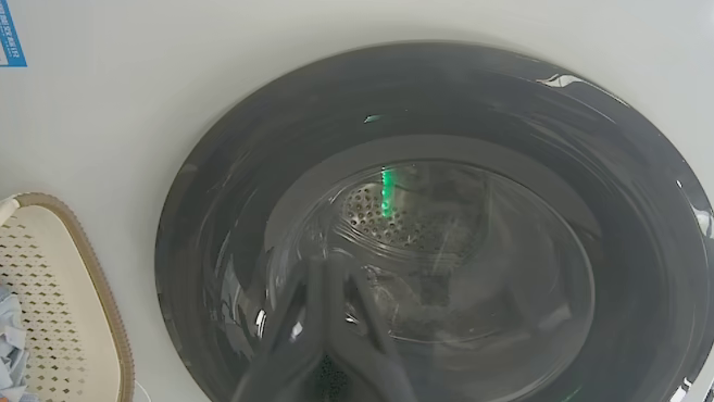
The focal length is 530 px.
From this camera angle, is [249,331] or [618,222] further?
[249,331]

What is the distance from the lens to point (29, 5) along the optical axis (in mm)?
367

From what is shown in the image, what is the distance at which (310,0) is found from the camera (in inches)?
13.53

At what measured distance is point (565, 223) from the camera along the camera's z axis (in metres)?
0.41

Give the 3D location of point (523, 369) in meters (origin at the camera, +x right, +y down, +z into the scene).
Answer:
(0.156, 0.158, 0.512)

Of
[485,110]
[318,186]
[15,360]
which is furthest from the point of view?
[15,360]

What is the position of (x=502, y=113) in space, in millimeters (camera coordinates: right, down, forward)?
(94, -57, 347)

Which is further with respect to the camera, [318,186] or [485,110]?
[318,186]

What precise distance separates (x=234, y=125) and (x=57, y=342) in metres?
0.34

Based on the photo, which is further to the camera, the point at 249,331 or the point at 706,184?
the point at 249,331

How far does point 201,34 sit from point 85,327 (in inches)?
13.64

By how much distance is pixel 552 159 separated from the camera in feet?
1.21

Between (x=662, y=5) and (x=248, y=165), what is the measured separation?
287 mm

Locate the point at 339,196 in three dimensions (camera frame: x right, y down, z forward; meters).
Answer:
(-0.014, -0.004, 0.426)

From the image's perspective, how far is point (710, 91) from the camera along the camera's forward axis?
343 mm

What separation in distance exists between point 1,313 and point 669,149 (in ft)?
1.79

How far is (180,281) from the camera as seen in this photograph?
0.46 m

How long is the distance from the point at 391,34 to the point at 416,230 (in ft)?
0.65

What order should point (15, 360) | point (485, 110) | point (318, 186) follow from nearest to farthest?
point (485, 110)
point (318, 186)
point (15, 360)

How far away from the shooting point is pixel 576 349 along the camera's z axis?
47.6 centimetres

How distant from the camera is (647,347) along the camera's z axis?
43.1cm

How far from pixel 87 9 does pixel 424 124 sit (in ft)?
0.82

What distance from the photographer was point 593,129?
338mm
